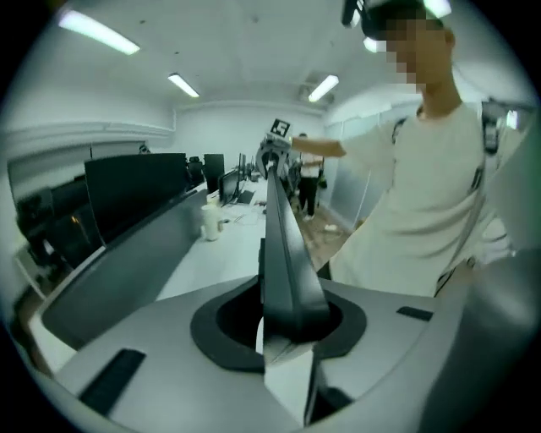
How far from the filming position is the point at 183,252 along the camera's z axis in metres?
0.505

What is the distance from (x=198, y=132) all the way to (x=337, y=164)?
432.4 centimetres

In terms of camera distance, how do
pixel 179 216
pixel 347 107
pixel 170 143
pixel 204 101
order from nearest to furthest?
pixel 179 216 → pixel 347 107 → pixel 204 101 → pixel 170 143

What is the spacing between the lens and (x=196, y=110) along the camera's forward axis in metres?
3.131

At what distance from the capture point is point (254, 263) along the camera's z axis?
1.802 ft

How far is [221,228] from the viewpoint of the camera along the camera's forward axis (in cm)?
68.3

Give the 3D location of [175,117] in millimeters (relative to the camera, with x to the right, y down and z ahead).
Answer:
(-3280, -3190, 3115)

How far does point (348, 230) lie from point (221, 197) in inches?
105.88

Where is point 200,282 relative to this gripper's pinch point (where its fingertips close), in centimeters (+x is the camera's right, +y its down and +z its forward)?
(-28.0, 21.6, 30.4)

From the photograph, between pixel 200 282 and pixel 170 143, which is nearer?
pixel 200 282

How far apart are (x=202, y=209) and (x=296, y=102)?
4.228m

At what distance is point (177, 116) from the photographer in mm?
3109

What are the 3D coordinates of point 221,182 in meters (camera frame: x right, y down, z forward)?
(-0.471, -0.279, 1.132)

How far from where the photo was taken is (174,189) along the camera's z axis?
24.46 inches

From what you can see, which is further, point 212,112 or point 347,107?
point 212,112

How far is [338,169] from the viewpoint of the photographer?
3.033 m

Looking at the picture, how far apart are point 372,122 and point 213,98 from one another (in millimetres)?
4287

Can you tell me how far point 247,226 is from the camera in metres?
0.851

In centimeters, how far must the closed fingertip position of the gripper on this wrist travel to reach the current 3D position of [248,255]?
52.2

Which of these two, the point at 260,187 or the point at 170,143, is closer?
the point at 260,187

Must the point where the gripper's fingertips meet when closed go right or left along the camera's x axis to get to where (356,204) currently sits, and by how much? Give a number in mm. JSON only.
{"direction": "right", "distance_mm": 1818}

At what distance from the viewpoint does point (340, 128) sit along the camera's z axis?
2.789 meters

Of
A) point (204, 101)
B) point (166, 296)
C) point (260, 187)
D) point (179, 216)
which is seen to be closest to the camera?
point (166, 296)

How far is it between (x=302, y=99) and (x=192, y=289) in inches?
182.72

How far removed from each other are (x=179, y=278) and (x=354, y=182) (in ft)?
10.478

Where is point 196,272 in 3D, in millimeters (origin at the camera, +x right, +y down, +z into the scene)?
(-313, 251, 455)

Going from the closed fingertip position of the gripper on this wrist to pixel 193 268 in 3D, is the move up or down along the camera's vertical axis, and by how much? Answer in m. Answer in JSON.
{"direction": "down", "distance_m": 0.189}
